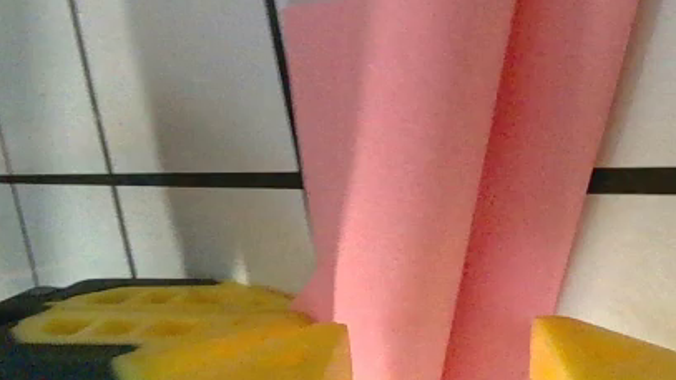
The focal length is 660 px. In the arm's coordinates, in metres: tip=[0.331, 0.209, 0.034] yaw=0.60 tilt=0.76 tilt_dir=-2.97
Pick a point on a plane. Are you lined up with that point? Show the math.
Plane: pixel (457, 173)
Spot straight below the gripper: (512, 307)
Gap right in the picture ≈ -0.004 m
Gap up in the picture ≈ 0.024 m
Picture right, in the arm's axes = (cos(yaw), sin(yaw)) = (cos(0.60), sin(0.60)) = (0.825, 0.565)
Picture up, in the arm's axes = (-sin(yaw), cos(yaw)) = (-0.565, 0.825)
Move = gap right * picture right + gap up * picture up = -0.004 * (0.825, 0.565) + 0.024 * (-0.565, 0.825) = (-0.017, 0.018) m
New position = tip + move = (0.331, 0.209) + (-0.017, 0.018) = (0.314, 0.227) m
Length of the move = sqrt((-0.017)^2 + 0.018^2) = 0.025 m
Lined up (within 0.02 m)? 0.025 >= 0.02, so no
